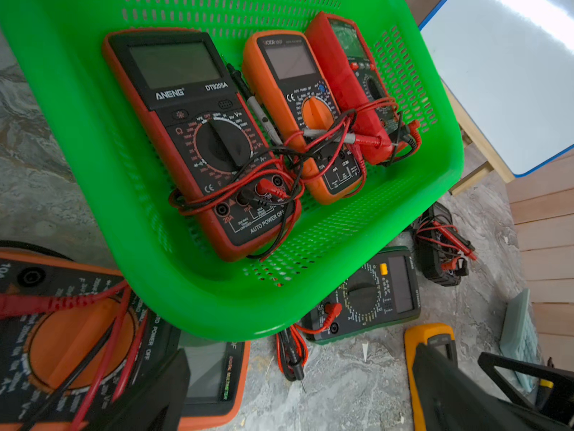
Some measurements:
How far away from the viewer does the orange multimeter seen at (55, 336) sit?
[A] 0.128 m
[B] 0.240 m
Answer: A
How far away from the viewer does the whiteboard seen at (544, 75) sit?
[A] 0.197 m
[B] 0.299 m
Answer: B
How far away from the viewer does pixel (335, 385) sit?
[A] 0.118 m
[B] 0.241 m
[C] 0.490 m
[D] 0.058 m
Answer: B
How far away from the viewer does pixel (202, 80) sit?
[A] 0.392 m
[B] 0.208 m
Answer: B
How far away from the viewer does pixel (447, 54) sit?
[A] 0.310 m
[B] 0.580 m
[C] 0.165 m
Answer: A
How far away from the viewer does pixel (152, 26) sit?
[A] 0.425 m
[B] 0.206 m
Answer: B
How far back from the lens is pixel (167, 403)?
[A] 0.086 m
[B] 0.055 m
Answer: A
